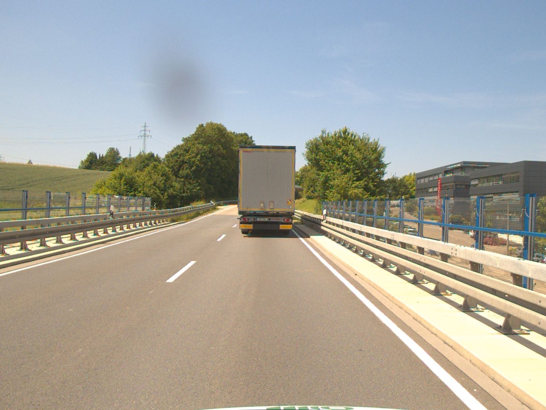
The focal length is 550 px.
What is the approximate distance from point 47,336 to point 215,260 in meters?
8.42

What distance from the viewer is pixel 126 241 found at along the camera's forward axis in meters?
21.4

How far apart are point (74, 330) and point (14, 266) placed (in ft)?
23.9

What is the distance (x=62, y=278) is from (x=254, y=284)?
3.77 m

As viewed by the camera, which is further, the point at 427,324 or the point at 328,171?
the point at 328,171

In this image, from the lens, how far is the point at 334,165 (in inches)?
2149

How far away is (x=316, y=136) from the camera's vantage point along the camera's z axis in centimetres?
5932

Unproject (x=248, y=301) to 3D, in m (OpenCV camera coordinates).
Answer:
(-0.39, 1.45, 8.70)

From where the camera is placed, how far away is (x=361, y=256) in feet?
49.6

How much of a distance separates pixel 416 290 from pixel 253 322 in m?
3.39

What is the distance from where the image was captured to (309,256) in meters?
16.2

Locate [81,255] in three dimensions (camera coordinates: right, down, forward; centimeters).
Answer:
(-542, 136, 1568)

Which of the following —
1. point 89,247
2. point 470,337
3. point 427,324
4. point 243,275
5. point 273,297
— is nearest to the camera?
point 470,337

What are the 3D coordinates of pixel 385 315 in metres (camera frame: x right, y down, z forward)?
(1.55, 1.45, 7.57)

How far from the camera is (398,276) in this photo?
1096cm

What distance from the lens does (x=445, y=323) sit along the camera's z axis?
6709 millimetres

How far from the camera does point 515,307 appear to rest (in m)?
5.73

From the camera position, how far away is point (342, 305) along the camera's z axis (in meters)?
8.38

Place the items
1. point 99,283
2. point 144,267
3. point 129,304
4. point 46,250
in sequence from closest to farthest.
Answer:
point 129,304 < point 99,283 < point 144,267 < point 46,250

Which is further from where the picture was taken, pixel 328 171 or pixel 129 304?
pixel 328 171

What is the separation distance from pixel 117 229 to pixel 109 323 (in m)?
19.2

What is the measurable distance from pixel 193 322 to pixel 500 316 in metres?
3.96

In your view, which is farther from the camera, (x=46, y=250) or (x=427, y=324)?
(x=46, y=250)
